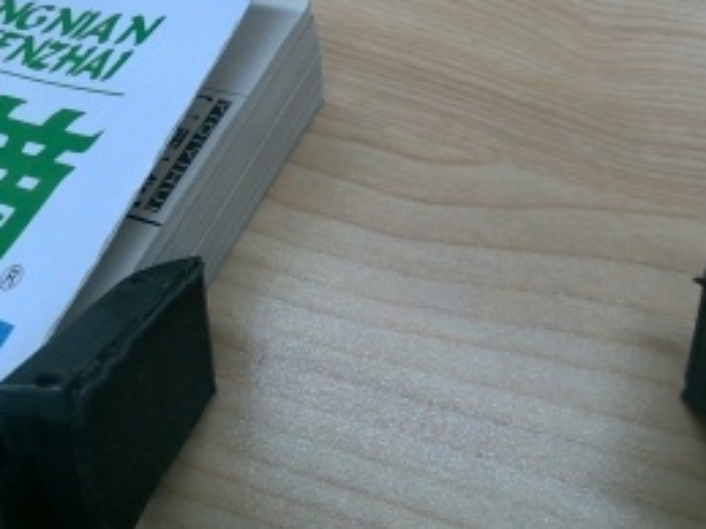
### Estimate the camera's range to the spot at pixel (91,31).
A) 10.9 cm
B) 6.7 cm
A)

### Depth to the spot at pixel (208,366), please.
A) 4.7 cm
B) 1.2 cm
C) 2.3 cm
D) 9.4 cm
D)

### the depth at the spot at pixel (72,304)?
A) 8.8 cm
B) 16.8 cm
A)

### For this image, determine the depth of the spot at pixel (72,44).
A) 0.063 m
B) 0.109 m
B)

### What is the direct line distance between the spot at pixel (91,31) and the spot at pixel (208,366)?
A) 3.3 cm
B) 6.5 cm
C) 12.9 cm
B)

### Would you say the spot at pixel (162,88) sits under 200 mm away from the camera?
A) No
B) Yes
B)

